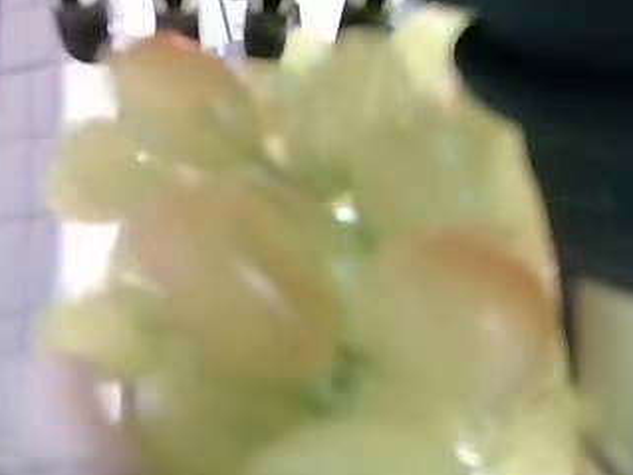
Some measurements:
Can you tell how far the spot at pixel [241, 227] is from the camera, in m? Approx. 0.103 m.
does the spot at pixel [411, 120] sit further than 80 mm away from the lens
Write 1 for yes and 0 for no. 1
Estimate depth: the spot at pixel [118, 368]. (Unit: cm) Approx. 11.1 cm.
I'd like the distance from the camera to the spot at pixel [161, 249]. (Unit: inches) Approx. 4.4 in.
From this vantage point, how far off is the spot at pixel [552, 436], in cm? Approx. 9.9 cm.
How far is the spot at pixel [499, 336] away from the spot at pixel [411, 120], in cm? Approx. 5.1 cm.
